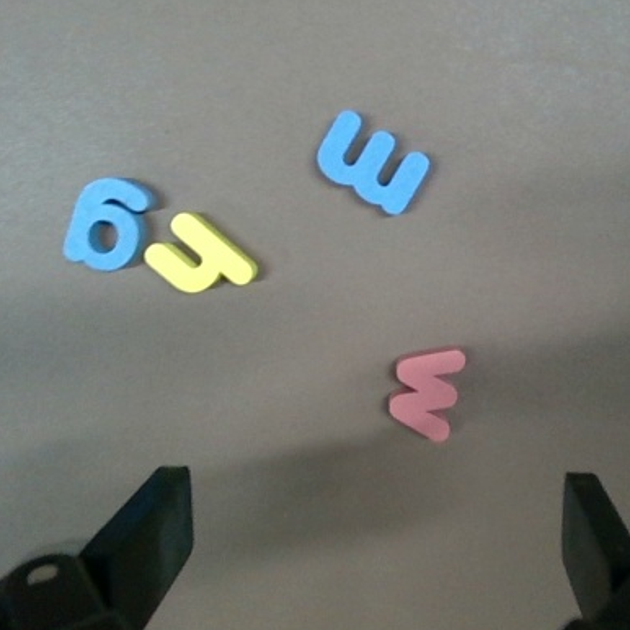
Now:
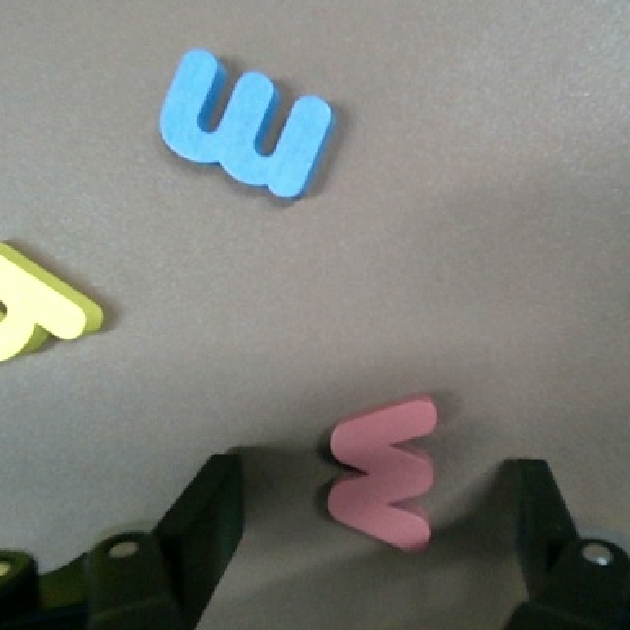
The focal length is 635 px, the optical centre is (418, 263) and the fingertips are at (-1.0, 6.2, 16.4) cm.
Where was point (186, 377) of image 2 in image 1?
[308, 314]
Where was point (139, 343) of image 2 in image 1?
[280, 290]
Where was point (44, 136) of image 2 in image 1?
[235, 147]
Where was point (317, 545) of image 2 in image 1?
[377, 430]
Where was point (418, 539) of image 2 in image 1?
[442, 434]
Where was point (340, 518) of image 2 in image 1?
[395, 416]
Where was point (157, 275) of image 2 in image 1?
[298, 248]
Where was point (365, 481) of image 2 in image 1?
[414, 396]
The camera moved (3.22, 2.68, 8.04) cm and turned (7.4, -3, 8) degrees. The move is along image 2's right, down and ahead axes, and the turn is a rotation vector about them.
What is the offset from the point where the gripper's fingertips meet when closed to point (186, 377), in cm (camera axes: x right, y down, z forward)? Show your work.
In image 1: (308, 314)
Lens distortion: small
Corrected for the turn = (308, 314) rotated by (-7.4, 3, -8) degrees = (354, 410)
Parallax in x = 354 - 186 = 168 px
Pixels from centre = 354 - 418 = -64 px
Depth = (focal length × move right - pixels from centre × move ahead) / parallax = (635 × 3.22 - (-64) × 8.04) / 168 = (2044.7 - (-514.56)) / 168 = 2559.26 / 168 = 15.2 cm
Right of the camera = (x - centre x) × depth / focal length = (186 - 418) × 15.2 / 635 = -5.6 cm
Down from the camera = (y - centre y) × depth / focal length = (377 - 263) × 15.2 / 635 = 2.7 cm
Offset = (right, down, depth) - fingertips = (-5.6, 2.7, 15.2) - (-1.0, 6.2, 16.4) = (-4.6, -3.5, -1.2) cm
Between the fingers? no
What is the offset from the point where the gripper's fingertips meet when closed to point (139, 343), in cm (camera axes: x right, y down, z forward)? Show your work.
In image 1: (280, 290)
Lens distortion: small
Corrected for the turn = (280, 290) rotated by (-7.4, 3, -8) degrees = (323, 389)
Parallax in x = 323 - 139 = 184 px
Pixels from centre = 323 - 418 = -95 px
Depth = (focal length × move right - pixels from centre × move ahead) / parallax = (635 × 3.22 - (-95) × 8.04) / 184 = (2044.7 - (-763.8)) / 184 = 2808.5 / 184 = 15.3 cm
Right of the camera = (x - centre x) × depth / focal length = (139 - 418) × 15.3 / 635 = -6.7 cm
Down from the camera = (y - centre y) × depth / focal length = (343 - 263) × 15.3 / 635 = 1.9 cm
Offset = (right, down, depth) - fingertips = (-6.7, 1.9, 15.3) - (-1.0, 6.2, 16.4) = (-5.7, -4.3, -1.1) cm
Between the fingers? no
